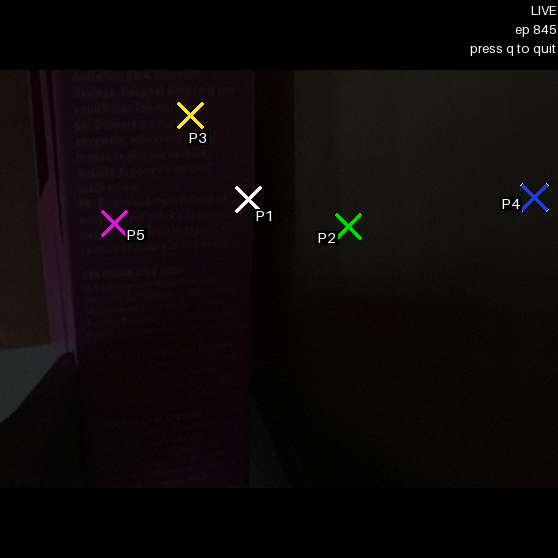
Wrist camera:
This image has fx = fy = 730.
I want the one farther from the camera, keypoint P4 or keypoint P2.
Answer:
keypoint P2
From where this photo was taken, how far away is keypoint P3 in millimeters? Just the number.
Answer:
120
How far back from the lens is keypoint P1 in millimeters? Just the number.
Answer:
127
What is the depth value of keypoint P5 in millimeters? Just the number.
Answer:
120
